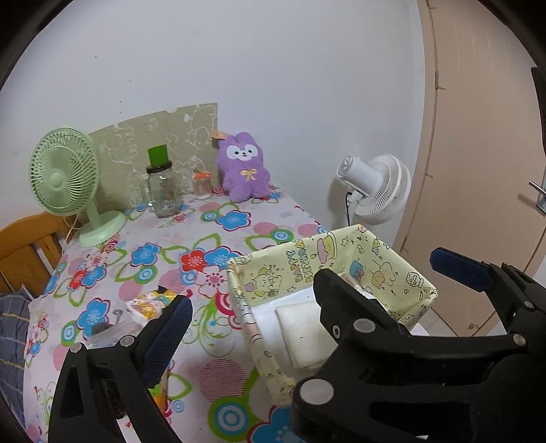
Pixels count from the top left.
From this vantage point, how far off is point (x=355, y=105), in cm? It's about 67.4 centimetres away.
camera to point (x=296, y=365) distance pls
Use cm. 19.3 centimetres or so.
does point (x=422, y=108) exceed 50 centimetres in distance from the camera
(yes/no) Yes.
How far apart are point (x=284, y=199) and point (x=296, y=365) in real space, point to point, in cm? 45.1 centimetres
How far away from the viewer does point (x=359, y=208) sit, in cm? It's about 74.5 centimetres away.
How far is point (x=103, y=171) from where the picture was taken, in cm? Around 46.3 centimetres.
